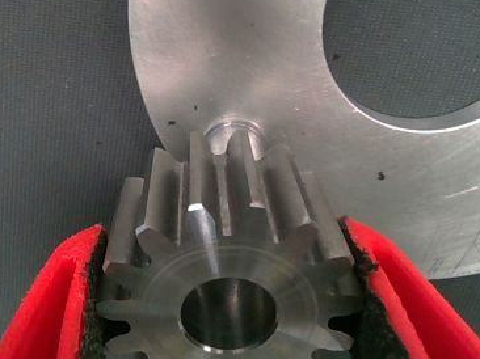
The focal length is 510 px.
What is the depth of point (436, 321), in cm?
6.9
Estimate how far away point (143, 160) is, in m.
0.13
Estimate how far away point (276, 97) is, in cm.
11.7
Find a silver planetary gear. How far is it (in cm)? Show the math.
Location: (230, 262)
Opposite edges: (106, 252), (357, 284)
Apparent size = √((357 − 106)² + (284 − 252)²) = 253 px
Actual size ≈ 4.0 cm
Depth = focal length × actual size ÷ apparent size = 510 × 4.0 ÷ 253 = 8.1 cm
